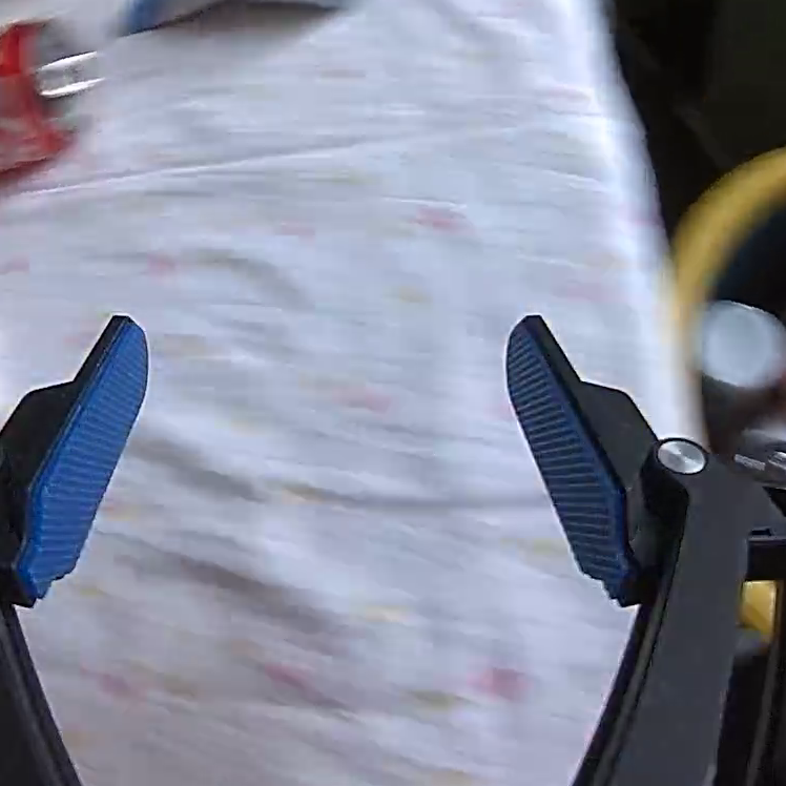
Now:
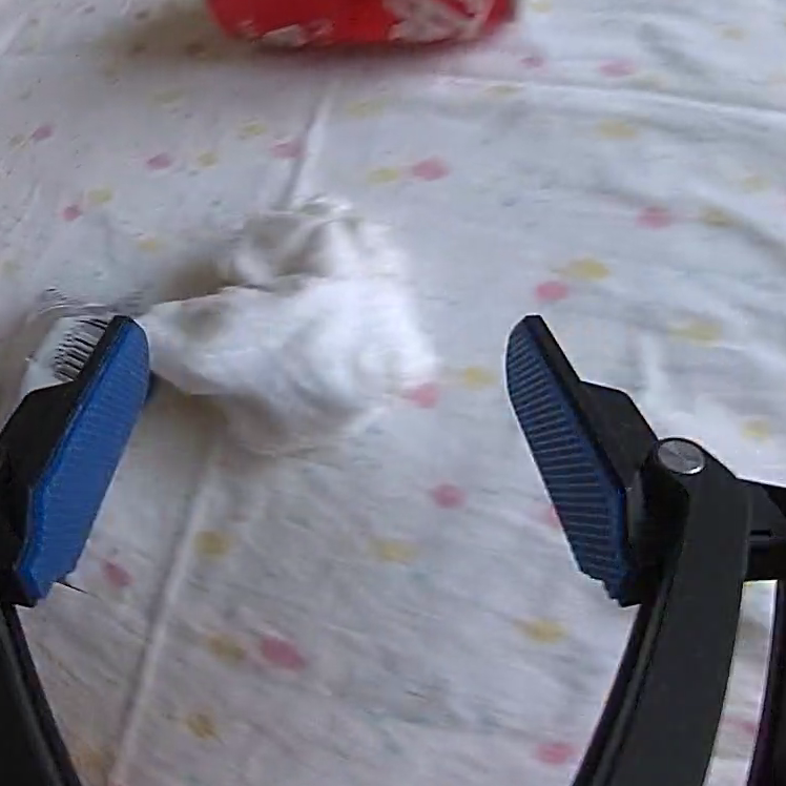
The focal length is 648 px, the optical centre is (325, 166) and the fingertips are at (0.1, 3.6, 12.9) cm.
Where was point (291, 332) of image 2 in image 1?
out of view
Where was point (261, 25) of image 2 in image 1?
out of view
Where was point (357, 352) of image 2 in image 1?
out of view
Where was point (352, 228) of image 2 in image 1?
out of view
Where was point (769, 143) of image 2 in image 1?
[268, 183]
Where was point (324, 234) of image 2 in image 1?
out of view
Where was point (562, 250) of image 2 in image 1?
[92, 306]
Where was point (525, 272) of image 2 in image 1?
[65, 328]
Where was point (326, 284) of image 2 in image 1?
out of view
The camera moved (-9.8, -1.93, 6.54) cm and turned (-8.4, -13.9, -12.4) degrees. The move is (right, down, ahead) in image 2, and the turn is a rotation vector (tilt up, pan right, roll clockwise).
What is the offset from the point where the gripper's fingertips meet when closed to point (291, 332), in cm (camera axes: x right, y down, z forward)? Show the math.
Match in image 1: out of view, so can't triangulate
Depth by eye ≈ 13.0 cm
Right of the camera = (x - centre x) × depth / focal length = (291 - 325) × 13.0 / 648 = -0.7 cm
Down from the camera = (y - centre y) × depth / focal length = (332 - 166) × 13.0 / 648 = 3.3 cm
From the fingertips = (right, down, depth) - fingertips = (-0.7, 3.3, 13.0) - (0.1, 3.6, 12.9) = (-0.8, -0.3, 0.1) cm
Would closing now pinch that exact spot? yes
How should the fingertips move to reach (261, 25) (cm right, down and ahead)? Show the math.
Match in image 1: out of view, so can't triangulate
Depth by eye ≈ 22.2 cm
Right of the camera = (x - centre x) × depth / focal length = (261 - 325) × 22.2 / 648 = -2.2 cm
Down from the camera = (y - centre y) × depth / focal length = (25 - 166) × 22.2 / 648 = -4.8 cm
From the fingertips = (right, down, depth) - fingertips = (-2.2, -4.8, 22.2) - (0.1, 3.6, 12.9) = (-2.3, -8.4, 9.3) cm
Would closing now pinch that exact spot? no
